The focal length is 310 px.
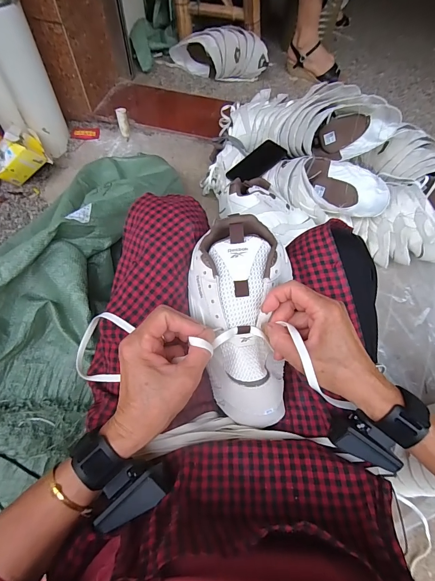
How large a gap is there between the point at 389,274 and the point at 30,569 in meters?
0.878

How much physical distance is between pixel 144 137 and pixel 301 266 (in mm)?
837

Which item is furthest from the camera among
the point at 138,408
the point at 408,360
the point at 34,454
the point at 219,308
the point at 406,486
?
the point at 408,360

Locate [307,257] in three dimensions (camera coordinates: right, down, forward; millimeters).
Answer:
(113, -42, 391)

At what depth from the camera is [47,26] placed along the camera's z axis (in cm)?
81.5

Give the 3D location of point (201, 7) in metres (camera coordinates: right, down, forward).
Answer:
(-0.053, -0.966, 1.067)

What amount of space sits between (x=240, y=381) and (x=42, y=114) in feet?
3.332

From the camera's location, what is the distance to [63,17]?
0.807 meters

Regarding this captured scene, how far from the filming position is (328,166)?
0.794 m

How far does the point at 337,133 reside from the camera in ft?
2.591

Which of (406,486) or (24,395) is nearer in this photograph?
(24,395)

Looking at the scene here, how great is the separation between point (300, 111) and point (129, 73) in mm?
682

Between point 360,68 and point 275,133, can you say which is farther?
point 360,68

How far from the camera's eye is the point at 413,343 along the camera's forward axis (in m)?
0.757

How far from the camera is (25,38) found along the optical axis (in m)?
0.780

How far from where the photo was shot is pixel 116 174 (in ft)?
2.626

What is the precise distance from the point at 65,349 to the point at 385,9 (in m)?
1.876

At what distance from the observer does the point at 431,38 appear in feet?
4.278

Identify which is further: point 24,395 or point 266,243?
point 24,395

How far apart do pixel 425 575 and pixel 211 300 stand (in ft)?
2.331

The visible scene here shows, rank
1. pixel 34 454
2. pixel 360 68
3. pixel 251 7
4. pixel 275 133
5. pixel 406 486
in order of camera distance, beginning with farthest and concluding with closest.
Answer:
pixel 360 68 → pixel 251 7 → pixel 275 133 → pixel 406 486 → pixel 34 454

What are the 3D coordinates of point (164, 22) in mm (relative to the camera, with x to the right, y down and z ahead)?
(-197, -1002, 1170)

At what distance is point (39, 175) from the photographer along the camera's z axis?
1.011 m
